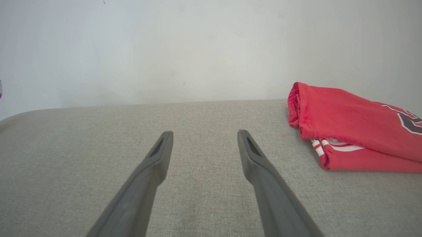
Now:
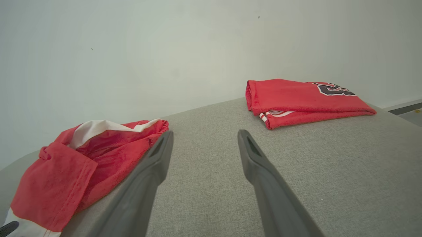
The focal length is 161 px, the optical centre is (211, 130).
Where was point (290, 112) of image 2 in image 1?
[358, 147]
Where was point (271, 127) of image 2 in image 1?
[329, 167]
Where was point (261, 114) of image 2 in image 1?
[317, 143]
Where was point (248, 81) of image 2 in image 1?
[297, 83]
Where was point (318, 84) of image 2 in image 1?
[395, 110]
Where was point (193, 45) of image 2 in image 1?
[228, 19]
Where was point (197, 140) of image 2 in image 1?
[213, 157]
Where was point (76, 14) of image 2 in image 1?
out of view
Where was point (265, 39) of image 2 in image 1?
[322, 29]
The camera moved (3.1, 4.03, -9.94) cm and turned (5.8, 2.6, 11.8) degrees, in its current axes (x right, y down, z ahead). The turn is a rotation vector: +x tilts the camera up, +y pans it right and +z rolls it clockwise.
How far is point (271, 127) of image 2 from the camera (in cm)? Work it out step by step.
Match in image 1: (329, 167)
Lens distortion: small
Without the rotation = (329, 167) rotated by (-5.8, -2.6, -11.8) degrees = (327, 159)
Shift in x = 327 - 271 = 56 px
Pixels from centre = 327 - 211 = 116 px
Depth = (focal length * move right - pixels from centre * move ahead) / shift = (161 * 3.1 - 116 * (-9.94)) / 56 = (499.1 - (-1153.04)) / 56 = 1652.14 / 56 = 29.5 cm
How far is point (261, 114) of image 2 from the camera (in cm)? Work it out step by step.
Match in image 1: (317, 143)
Lens distortion: small
Without the rotation = (317, 143) rotated by (-5.8, -2.6, -11.8) degrees = (310, 138)
Shift in x = 310 - 261 = 49 px
Pixels from centre = 310 - 211 = 99 px
Depth = (focal length * move right - pixels from centre * move ahead) / shift = (161 * 3.1 - 99 * (-9.94)) / 49 = (499.1 - (-984.06)) / 49 = 1483.16 / 49 = 30.3 cm
